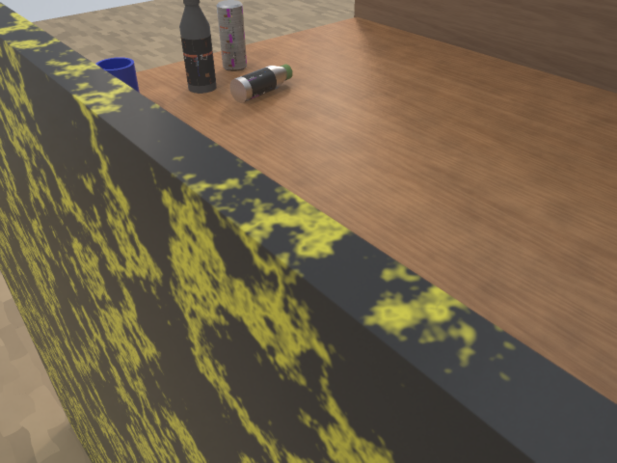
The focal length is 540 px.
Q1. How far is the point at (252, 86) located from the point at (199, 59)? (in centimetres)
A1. 12 cm.

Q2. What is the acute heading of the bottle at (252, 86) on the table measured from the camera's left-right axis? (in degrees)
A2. 49 degrees.

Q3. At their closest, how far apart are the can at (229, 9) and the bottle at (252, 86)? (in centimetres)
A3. 10 cm.

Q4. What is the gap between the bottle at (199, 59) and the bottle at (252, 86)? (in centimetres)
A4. 6 cm.

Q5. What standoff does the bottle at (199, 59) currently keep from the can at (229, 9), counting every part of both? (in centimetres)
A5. 7 cm.

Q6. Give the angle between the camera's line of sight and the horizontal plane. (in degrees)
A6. 36 degrees.

